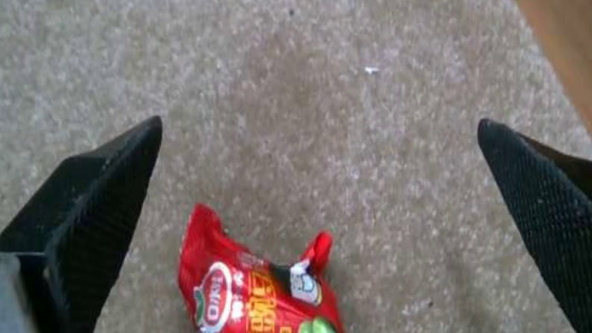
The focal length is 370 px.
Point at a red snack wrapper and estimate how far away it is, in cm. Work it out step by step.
Pixel: (257, 308)
Edge pixels: (179, 270), (337, 305)
Apparent size = √((337 − 179)² + (305 − 270)²) = 162 px
True size ≈ 6.3 cm
Distance from the camera = focal length × true size / apparent size = 370 × 6.3 / 162 = 14.4 cm
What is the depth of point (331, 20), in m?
0.224
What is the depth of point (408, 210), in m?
0.181
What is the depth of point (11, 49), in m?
0.187
